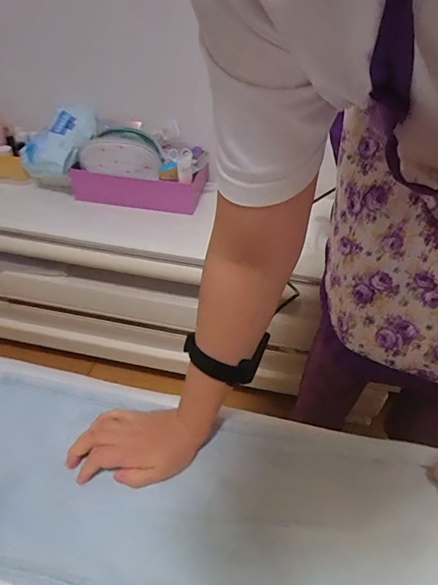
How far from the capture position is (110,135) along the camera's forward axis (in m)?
0.914

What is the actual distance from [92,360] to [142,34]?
95.4 centimetres

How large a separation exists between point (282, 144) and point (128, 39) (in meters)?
1.137

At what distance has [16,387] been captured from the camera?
20.10 inches

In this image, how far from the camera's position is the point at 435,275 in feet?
1.680

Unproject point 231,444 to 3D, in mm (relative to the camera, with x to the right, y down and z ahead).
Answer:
(15, 182, 486)

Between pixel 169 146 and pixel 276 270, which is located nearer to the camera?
pixel 276 270

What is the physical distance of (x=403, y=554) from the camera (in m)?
0.400

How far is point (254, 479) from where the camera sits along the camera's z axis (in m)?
0.452

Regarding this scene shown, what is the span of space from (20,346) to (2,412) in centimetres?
66.1

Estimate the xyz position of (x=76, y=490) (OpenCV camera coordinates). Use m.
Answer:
(-0.157, 0.218, 0.445)

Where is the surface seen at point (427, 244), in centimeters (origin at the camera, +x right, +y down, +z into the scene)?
(25.5, -5.8, 50.3)

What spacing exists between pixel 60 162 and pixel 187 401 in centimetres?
65.9

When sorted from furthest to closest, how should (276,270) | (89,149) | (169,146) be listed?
(169,146) > (89,149) > (276,270)

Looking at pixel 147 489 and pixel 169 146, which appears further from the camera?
pixel 169 146

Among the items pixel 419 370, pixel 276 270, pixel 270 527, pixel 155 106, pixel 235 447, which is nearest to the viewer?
pixel 276 270

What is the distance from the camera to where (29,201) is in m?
0.895

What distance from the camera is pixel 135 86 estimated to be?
119.0 centimetres

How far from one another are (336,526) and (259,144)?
377 millimetres

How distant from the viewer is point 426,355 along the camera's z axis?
1.835 ft

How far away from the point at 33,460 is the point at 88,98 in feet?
2.919

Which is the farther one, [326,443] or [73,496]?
[326,443]

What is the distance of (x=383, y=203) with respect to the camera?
52.5 cm
